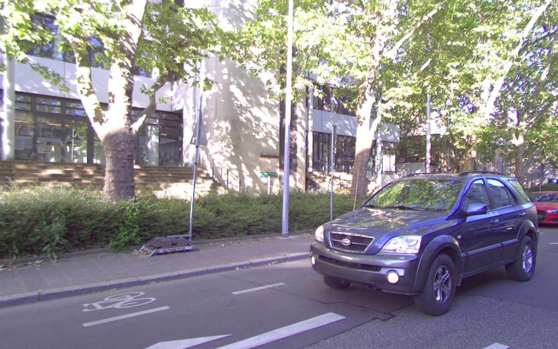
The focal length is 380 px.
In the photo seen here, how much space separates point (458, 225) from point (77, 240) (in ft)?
22.2

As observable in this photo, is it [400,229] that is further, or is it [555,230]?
[555,230]

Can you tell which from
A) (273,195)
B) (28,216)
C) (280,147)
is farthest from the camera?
(280,147)

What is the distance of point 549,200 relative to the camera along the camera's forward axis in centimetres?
1523

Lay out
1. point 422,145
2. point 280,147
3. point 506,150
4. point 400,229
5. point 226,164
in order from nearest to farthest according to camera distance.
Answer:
point 400,229 < point 226,164 < point 280,147 < point 422,145 < point 506,150

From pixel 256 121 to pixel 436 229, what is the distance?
16244mm

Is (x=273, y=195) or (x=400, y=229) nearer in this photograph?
(x=400, y=229)

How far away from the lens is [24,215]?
281 inches

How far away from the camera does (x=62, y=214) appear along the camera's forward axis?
7164 millimetres

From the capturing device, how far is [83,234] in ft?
24.4

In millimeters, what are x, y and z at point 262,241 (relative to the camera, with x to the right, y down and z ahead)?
(-432, 1644, 9671)

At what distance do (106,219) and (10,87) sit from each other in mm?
13727

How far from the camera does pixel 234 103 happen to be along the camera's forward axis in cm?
1930

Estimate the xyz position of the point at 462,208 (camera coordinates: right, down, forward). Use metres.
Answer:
(2.41, 0.43, 4.99)

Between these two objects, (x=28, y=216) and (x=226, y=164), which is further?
(x=226, y=164)

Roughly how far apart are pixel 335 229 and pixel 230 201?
6.49m

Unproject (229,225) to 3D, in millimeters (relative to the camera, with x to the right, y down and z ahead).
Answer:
(-1319, 1296, 9978)

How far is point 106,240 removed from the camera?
791cm

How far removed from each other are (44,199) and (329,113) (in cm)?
2569

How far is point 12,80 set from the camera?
14137 millimetres

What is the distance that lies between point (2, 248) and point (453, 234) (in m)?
7.30

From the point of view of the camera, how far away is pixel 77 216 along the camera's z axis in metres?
7.41

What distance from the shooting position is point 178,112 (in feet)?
74.5
